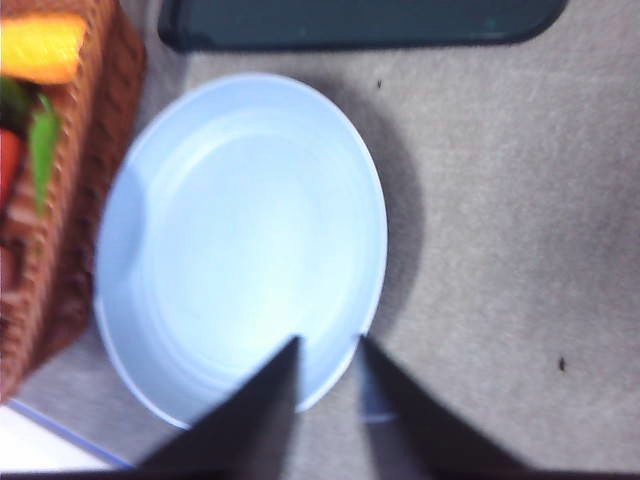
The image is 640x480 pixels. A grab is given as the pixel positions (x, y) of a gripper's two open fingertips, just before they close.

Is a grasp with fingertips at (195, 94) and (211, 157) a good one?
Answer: Yes

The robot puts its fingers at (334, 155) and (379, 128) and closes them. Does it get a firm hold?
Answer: Yes

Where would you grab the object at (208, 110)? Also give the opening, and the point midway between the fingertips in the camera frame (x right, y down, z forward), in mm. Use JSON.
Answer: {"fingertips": [[257, 131], [272, 72]], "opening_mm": 37, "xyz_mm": [-39, -83, 275]}

